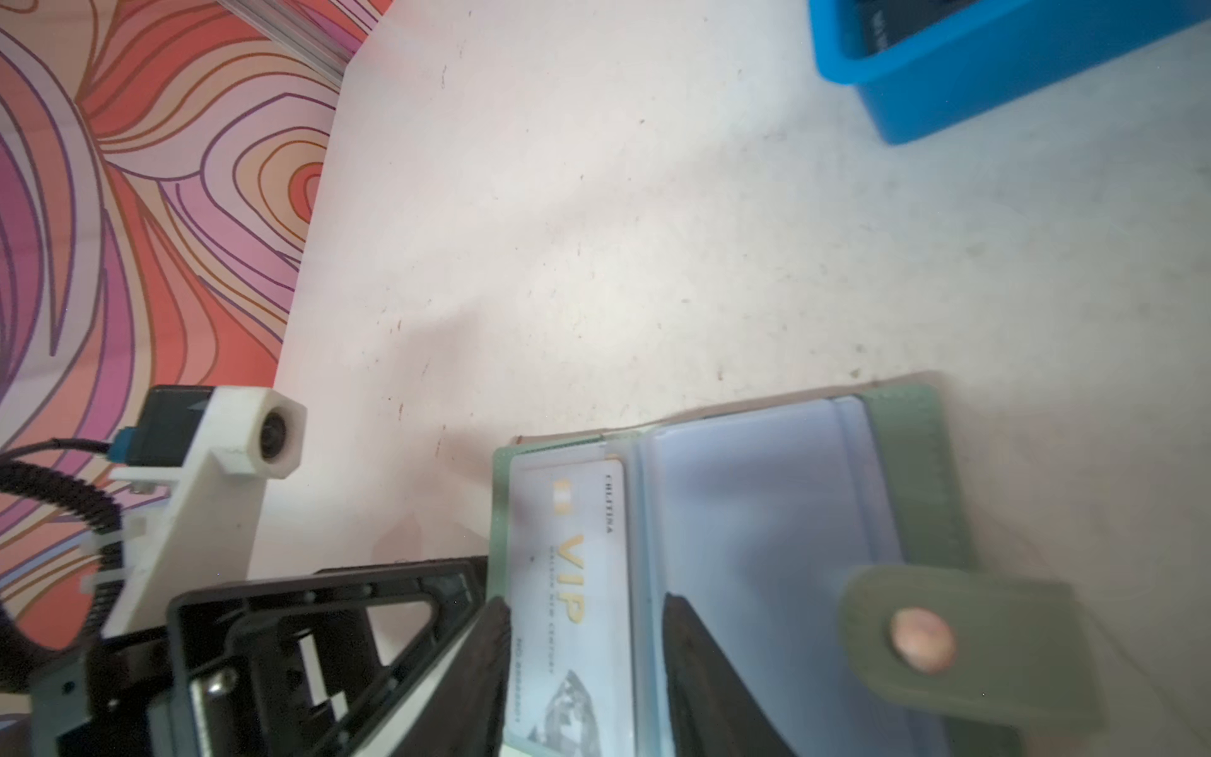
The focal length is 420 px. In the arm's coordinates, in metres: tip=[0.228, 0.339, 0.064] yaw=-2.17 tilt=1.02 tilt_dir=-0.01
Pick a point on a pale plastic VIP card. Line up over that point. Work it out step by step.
Pale plastic VIP card: pixel (570, 525)
Spot straight below the gripper: (686, 592)
Error right in the image ≈ -0.040 m
Error up in the image ≈ 0.018 m
Image right, in the arm's axes = (cos(yaw), sin(yaw)) = (cos(-2.17), sin(-2.17)) = (-0.564, -0.826)
Image up, in the arm's axes = (-sin(yaw), cos(yaw)) = (0.826, -0.564)
Move = error right × image right + error up × image up = -0.040 × (-0.564, -0.826) + 0.018 × (0.826, -0.564) = (0.037, 0.023) m
Target = tip + move = (0.228, 0.339) + (0.037, 0.023) = (0.265, 0.362) m
Length of the move = √(0.037² + 0.023²) = 0.044 m
Already lined up (within 0.02 m)? 0.044 ≥ 0.02, so no
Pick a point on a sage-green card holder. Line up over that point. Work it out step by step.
Sage-green card holder: pixel (918, 473)
Spot straight below the gripper: (686, 592)
Error right in the image ≈ 0.064 m
Error up in the image ≈ 0.029 m
Image right, in the arm's axes = (cos(yaw), sin(yaw)) = (cos(-2.17), sin(-2.17)) = (-0.564, -0.826)
Image up, in the arm's axes = (-sin(yaw), cos(yaw)) = (0.826, -0.564)
Move = error right × image right + error up × image up = 0.064 × (-0.564, -0.826) + 0.029 × (0.826, -0.564) = (-0.012, -0.069) m
Target = tip + move = (0.228, 0.339) + (-0.012, -0.069) = (0.216, 0.270) m
Length of the move = √((-0.012)² + (-0.069)²) = 0.070 m
Already lined up (within 0.02 m)? 0.070 ≥ 0.02, so no
